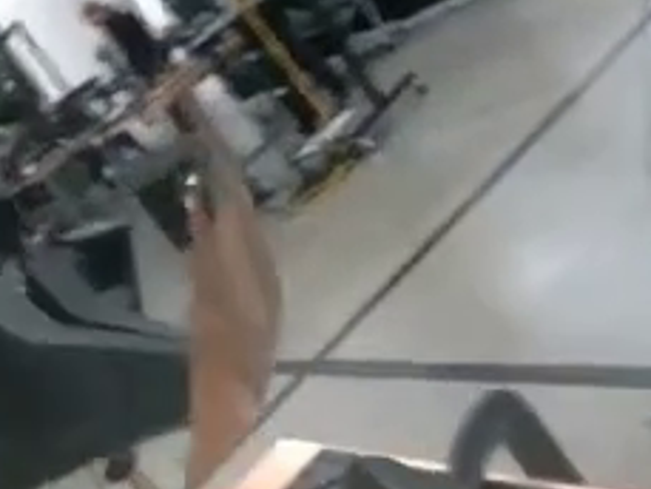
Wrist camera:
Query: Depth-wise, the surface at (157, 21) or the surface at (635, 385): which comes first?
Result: The surface at (635, 385)
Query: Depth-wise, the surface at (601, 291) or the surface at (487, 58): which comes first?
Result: The surface at (601, 291)
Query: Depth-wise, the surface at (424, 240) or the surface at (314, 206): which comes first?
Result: The surface at (424, 240)
